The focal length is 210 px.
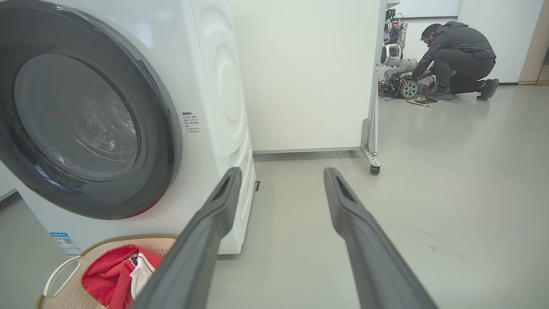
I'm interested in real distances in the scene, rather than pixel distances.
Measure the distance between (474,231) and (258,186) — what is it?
0.84 meters

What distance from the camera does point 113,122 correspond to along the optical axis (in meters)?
0.49

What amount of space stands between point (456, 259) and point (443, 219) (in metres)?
0.17

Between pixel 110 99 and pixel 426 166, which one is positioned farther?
pixel 426 166

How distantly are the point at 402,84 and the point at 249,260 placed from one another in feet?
8.64

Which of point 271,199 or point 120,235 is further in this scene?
point 271,199

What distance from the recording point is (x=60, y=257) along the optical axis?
74.2 cm

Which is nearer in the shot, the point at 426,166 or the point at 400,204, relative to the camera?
the point at 400,204

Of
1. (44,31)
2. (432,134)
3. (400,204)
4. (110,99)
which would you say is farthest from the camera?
(432,134)

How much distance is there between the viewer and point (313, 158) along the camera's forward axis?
4.102 feet

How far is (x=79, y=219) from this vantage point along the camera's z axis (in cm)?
60.2

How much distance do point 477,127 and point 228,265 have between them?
177.9cm

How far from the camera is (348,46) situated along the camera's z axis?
873 mm

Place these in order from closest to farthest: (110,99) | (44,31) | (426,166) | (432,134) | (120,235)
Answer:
(44,31), (110,99), (120,235), (426,166), (432,134)

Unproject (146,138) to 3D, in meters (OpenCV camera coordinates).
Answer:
(-0.270, -0.073, 0.447)

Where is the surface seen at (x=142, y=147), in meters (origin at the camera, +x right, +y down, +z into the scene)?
(-0.287, -0.054, 0.462)

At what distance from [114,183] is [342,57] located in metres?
0.95

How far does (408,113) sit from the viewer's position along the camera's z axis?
1831mm

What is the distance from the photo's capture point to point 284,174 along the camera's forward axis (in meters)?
1.12

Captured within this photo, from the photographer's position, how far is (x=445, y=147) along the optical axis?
1.18 metres

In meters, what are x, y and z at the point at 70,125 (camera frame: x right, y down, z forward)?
(-0.519, -0.122, 0.523)

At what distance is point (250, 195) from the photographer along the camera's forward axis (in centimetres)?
89.1

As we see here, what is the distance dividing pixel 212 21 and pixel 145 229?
58.9cm
